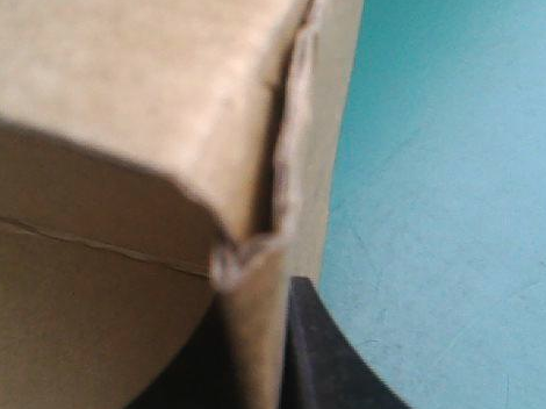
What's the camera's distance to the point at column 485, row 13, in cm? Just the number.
30.7
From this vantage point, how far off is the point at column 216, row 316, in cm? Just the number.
10.1
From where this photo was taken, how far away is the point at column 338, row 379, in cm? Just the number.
8.4
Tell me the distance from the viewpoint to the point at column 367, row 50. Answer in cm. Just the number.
29.8
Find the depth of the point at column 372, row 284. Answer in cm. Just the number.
25.2
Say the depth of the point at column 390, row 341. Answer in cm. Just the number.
24.4
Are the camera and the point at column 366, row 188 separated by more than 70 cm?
No
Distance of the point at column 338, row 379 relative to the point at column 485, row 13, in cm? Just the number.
27.7
